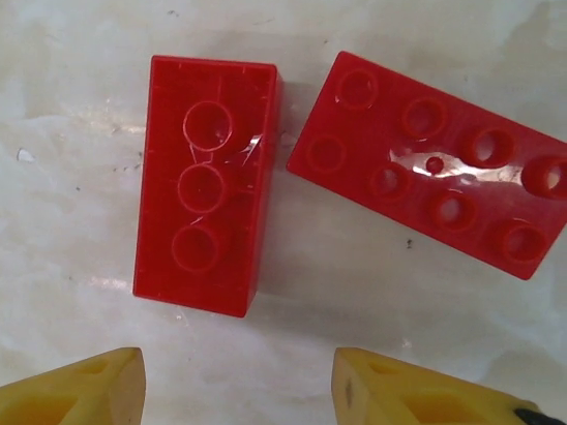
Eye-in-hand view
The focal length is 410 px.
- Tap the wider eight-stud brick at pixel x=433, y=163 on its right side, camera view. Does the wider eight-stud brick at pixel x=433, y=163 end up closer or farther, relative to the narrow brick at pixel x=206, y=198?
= closer
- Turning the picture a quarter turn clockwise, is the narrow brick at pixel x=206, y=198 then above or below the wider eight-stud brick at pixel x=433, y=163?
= above
